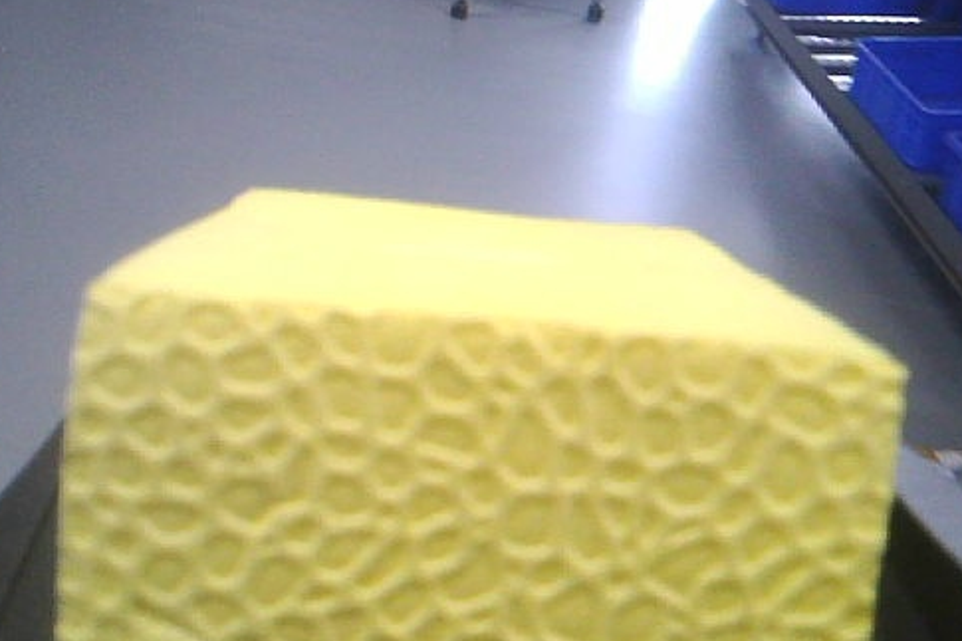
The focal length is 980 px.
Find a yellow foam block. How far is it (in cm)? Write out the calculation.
Pixel: (475, 451)
Edge pixels: (64, 438), (899, 438)
Size in pixels = 899 - 64 = 835 px
True size ≈ 5.9 cm
Distance from the camera = focal length × true size / size in pixels = 980 × 5.9 / 835 = 6.9 cm
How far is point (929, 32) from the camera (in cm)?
288.4
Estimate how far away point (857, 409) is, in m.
0.069
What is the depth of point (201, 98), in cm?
240.4
